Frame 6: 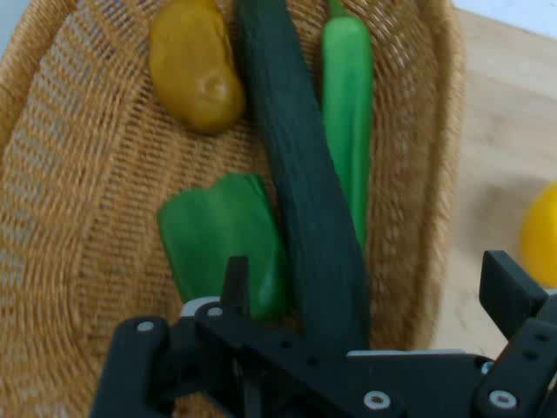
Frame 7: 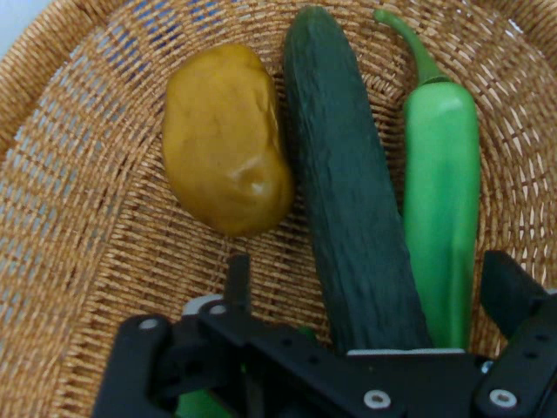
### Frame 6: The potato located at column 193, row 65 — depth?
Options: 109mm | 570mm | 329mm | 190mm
329mm

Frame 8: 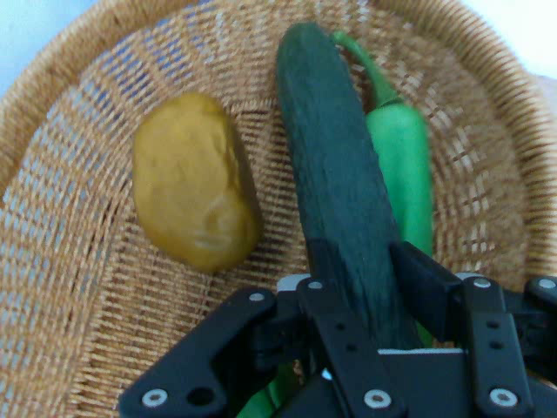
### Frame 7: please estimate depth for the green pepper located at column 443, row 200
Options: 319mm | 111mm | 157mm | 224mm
224mm

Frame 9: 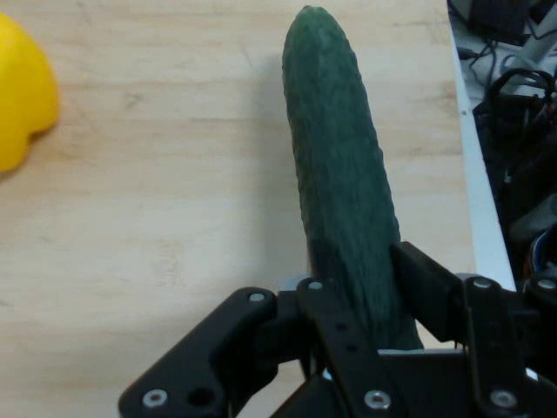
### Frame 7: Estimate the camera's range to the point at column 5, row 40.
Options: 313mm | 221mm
313mm

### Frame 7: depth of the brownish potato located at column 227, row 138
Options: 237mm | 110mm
237mm

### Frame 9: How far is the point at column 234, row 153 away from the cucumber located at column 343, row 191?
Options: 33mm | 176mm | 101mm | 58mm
101mm

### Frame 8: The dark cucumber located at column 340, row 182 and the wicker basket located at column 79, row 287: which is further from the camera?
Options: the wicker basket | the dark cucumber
the wicker basket

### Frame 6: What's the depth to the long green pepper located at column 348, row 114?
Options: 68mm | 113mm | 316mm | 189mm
316mm

